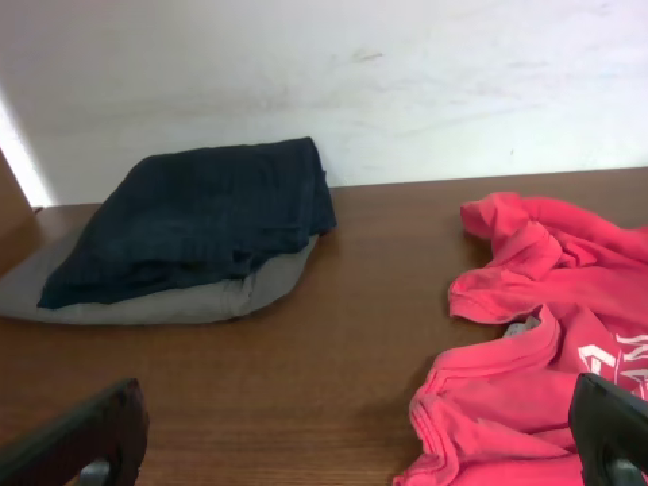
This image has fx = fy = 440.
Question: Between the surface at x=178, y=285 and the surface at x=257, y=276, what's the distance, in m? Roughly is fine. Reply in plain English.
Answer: The actual distance between the surface at x=178, y=285 and the surface at x=257, y=276 is close to 0.07 meters.

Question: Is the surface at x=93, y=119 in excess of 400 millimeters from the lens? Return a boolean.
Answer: true

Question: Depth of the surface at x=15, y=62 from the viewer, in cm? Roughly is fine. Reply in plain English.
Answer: The surface at x=15, y=62 lies at roughly 62 centimeters from the camera.

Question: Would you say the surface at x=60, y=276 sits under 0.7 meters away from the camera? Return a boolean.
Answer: true

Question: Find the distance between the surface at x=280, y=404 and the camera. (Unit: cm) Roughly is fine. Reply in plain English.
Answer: The distance between the lens and the surface at x=280, y=404 is 31 centimeters.

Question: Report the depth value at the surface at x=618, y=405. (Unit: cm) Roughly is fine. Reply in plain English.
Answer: Relative to the camera, the surface at x=618, y=405 sits at a depth of 7 centimeters.

